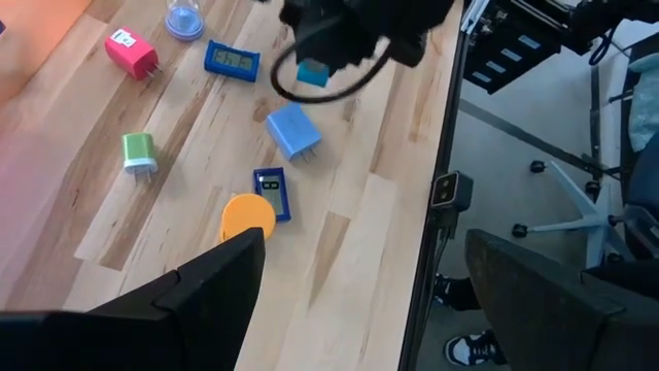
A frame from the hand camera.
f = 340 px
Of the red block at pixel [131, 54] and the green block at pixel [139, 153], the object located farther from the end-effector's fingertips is the red block.
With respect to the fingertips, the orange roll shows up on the left side of the frame.
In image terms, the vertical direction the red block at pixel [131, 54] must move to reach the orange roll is down.
